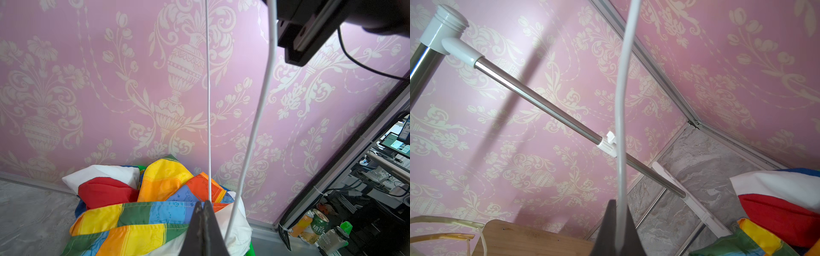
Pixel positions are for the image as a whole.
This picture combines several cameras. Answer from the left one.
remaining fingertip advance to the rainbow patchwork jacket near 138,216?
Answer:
8.3 cm
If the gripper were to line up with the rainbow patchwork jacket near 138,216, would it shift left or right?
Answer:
left
